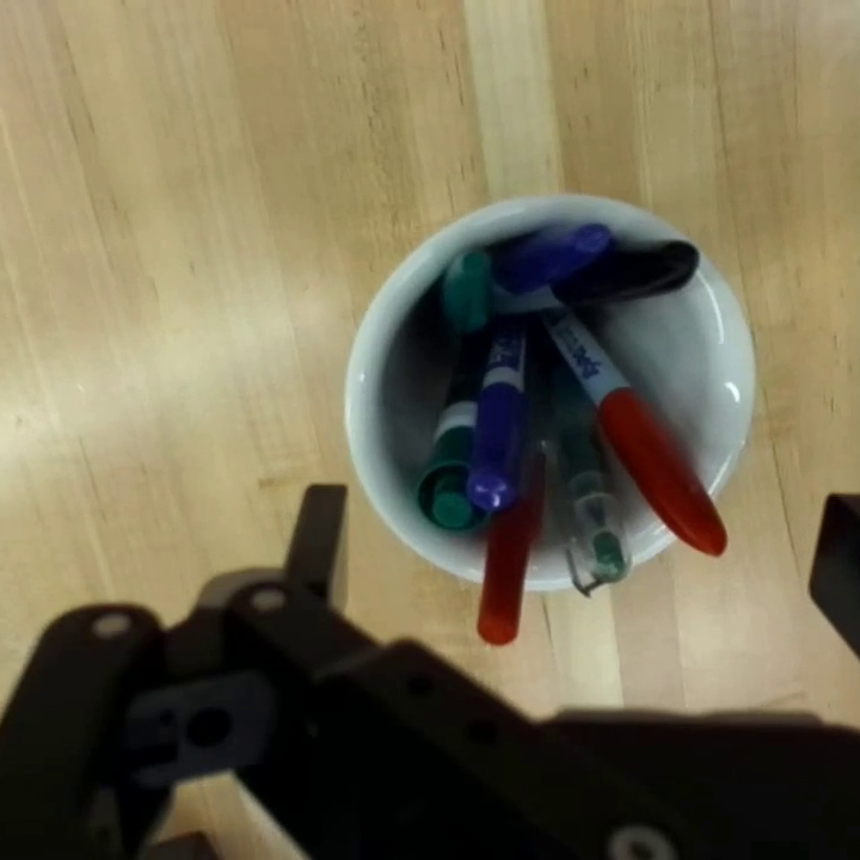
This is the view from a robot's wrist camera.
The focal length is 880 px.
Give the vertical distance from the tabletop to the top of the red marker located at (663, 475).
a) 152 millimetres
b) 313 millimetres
a)

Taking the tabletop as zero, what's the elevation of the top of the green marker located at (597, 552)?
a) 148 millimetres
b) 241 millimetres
a)

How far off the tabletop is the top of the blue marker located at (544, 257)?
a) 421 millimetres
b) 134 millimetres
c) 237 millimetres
b)

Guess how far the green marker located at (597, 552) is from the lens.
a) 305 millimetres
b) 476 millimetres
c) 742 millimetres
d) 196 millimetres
d)

